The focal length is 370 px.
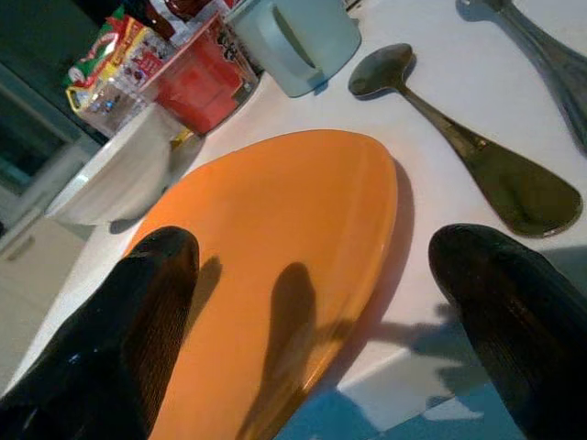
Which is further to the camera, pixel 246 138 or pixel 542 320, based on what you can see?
pixel 246 138

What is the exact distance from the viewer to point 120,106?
0.48m

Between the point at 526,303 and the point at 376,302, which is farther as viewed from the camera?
the point at 376,302

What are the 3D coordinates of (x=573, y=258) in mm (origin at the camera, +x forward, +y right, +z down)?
(92, 71, 11)

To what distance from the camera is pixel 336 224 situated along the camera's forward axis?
0.489 ft

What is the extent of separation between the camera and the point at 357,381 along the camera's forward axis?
0.11m

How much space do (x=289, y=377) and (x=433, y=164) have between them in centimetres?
9.6

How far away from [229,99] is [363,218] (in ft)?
1.06

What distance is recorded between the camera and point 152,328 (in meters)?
0.07

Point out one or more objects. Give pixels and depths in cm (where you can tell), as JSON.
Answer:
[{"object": "spoon", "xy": [458, 137], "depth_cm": 14.5}, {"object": "fork", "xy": [540, 46], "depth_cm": 14.6}, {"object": "plate", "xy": [274, 238]}]

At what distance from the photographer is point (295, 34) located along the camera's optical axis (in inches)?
10.54

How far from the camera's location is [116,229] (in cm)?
43.6

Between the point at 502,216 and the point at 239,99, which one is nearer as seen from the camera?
the point at 502,216

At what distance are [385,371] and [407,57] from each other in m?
0.17

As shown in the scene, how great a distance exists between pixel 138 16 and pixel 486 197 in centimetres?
53.6

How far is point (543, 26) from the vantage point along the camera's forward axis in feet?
0.52

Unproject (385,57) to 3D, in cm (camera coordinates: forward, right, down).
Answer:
(23.0, 5.8, -9.9)

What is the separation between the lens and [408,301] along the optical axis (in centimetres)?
11.3
